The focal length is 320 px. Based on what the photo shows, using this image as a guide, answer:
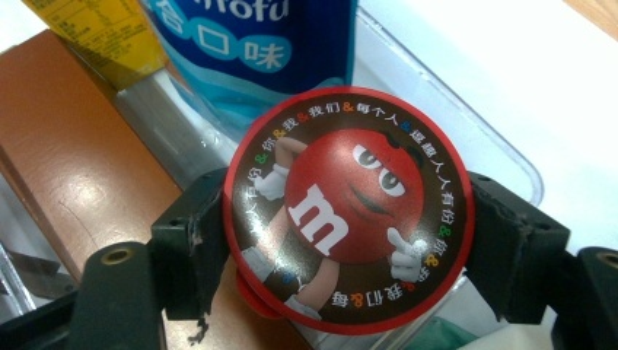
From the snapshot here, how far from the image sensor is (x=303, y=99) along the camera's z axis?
0.277 ft

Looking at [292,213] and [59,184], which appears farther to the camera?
[59,184]

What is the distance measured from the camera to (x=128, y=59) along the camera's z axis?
17.9 centimetres

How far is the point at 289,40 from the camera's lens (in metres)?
0.09

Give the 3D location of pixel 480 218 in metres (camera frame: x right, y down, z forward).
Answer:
(0.043, 0.011, 0.079)

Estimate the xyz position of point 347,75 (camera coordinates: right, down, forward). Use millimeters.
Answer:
(10, -26, 84)

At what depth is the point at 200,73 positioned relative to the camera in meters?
0.11

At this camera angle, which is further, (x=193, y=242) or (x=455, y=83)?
(x=455, y=83)

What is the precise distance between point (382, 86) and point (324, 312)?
168mm

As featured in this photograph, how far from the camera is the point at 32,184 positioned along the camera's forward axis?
121 mm

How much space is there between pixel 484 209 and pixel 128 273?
7.9cm

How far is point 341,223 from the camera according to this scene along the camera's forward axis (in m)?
0.08

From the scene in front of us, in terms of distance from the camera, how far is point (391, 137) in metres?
0.08

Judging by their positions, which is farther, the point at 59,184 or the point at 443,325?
the point at 443,325

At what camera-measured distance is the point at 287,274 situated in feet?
0.25

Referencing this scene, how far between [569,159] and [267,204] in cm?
20.9

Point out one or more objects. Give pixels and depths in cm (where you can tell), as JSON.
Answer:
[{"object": "blue snack bag", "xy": [255, 44], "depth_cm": 8.7}, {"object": "clear plastic tray", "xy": [472, 149]}]

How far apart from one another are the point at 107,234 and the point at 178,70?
7.1 cm
